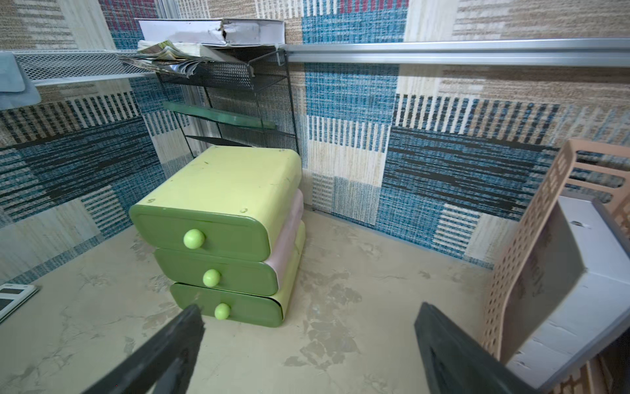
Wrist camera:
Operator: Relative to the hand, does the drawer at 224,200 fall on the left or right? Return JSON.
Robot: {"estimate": "left"}
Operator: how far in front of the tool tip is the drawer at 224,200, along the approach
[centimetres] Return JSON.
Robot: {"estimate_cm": 20.2}
